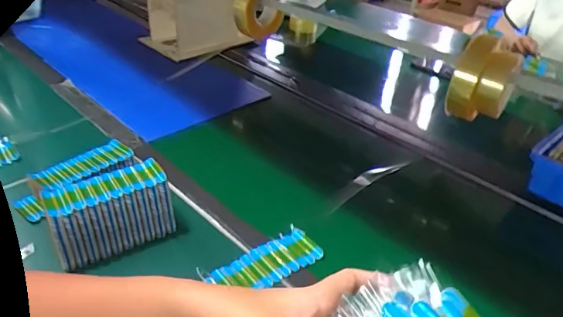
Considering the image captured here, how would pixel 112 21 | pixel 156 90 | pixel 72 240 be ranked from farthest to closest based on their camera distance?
1. pixel 112 21
2. pixel 156 90
3. pixel 72 240

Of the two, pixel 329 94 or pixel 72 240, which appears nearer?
pixel 72 240

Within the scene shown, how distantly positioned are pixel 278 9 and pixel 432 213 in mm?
589

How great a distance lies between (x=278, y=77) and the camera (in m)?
1.166

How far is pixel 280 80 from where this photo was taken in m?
1.168

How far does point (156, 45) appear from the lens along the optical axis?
3.993ft

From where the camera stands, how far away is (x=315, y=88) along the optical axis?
1134 mm

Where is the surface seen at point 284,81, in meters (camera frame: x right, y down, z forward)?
(0.009, -0.203, 1.160)

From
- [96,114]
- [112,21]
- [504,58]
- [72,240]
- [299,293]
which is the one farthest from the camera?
[112,21]

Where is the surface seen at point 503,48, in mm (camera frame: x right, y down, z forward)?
(407, -202, 804)

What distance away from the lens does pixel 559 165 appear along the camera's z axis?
0.746 metres

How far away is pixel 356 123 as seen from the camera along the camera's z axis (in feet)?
3.324

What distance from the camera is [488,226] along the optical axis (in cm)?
90.2

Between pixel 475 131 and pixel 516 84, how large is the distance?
0.911 meters

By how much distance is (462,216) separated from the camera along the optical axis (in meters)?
0.913

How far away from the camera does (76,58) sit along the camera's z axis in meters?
1.091

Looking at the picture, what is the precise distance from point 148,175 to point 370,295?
0.405 meters

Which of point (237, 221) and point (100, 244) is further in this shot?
point (237, 221)

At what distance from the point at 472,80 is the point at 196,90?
1.994 feet

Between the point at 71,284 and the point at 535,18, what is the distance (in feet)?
5.762

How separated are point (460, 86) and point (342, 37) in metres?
0.788

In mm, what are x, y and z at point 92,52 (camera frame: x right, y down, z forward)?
(-486, -274, 1130)

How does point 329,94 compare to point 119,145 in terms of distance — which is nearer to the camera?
point 119,145
